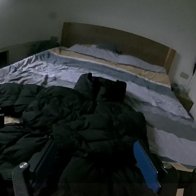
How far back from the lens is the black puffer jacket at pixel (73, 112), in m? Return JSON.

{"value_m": 0.499}

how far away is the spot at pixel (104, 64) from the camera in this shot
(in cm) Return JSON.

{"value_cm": 142.3}

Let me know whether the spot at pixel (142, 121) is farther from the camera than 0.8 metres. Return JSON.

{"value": false}

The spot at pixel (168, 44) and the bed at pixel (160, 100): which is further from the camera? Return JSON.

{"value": "spot at pixel (168, 44)"}

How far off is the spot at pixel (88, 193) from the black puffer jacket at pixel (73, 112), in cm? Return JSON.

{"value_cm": 34.3}

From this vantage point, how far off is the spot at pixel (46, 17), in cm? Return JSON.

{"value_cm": 171.4}

